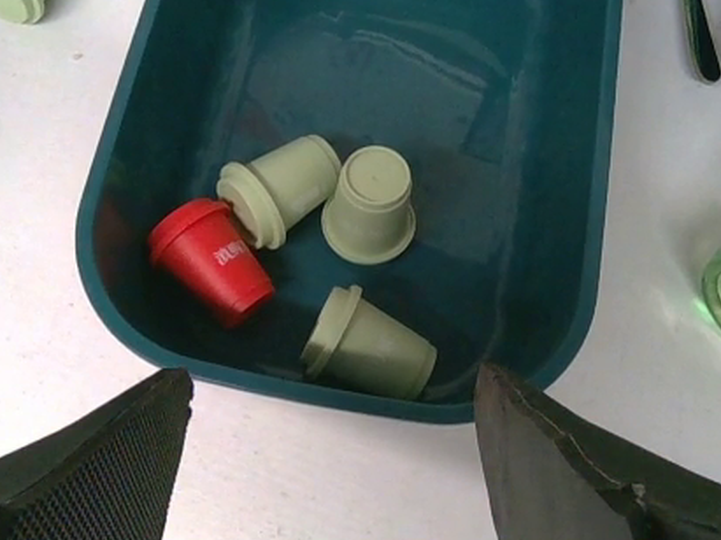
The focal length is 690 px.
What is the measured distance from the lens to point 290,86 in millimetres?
305

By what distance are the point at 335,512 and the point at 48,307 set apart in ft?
0.456

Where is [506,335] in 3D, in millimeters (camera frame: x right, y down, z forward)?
(56, 26, 268)

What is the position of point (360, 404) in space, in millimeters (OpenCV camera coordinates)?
(0, 39, 199)

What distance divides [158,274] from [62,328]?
0.050 metres

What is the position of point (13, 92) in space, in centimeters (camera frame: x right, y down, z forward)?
(-15.4, -7.9, 30.1)

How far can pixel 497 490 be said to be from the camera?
0.130 m

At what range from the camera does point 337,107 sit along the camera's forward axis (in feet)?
0.994

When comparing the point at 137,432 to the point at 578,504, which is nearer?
the point at 578,504

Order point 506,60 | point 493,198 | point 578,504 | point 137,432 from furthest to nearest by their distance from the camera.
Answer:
point 506,60, point 493,198, point 137,432, point 578,504

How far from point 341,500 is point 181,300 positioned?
96 millimetres

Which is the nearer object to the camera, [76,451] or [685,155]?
[76,451]

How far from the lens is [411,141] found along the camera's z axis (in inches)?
11.77

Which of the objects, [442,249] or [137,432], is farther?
[442,249]

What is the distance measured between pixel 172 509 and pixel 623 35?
284mm

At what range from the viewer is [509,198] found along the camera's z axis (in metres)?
0.291

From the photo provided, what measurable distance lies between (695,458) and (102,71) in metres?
0.295

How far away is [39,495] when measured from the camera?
7.7 cm

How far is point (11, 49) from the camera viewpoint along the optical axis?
308 millimetres

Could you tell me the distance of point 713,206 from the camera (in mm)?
300

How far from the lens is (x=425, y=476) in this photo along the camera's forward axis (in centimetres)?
25.6

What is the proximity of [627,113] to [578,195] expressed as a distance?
98mm

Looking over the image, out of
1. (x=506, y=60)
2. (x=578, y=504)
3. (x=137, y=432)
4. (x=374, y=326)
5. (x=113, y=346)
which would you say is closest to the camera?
(x=578, y=504)
